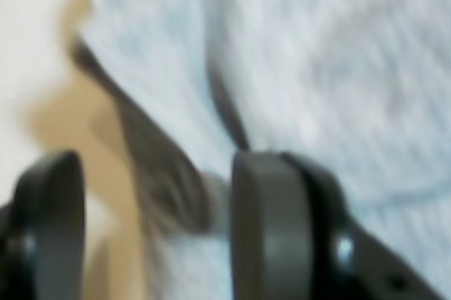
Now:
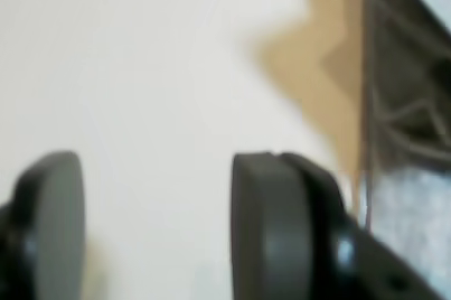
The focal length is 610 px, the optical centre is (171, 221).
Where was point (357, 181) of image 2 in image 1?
[144, 244]
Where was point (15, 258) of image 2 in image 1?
on the gripper
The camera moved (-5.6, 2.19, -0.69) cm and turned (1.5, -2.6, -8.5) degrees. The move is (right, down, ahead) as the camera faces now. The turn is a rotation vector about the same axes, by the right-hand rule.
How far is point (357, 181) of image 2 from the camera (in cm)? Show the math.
Same point in image 1: (144, 244)
Lens distortion: small
With the camera's turn undone = (144, 244) rotated by (-1.5, 2.6, 8.5) degrees = (167, 258)
Disparity in x = 167 - 357 = -190 px
Pixels from centre = 167 - 171 = -4 px
Depth = (focal length * move right - pixels from centre * move ahead) / disparity = (610 * (-5.6) - (-4) * (-0.69)) / (-190) = (-3416 - 2.76) / (-190) = -3418.76 / (-190) = 18.0 cm
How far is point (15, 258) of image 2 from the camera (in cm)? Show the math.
Same point in image 1: it moves with the camera, so can't triangulate
Depth by eye: about 8.8 cm
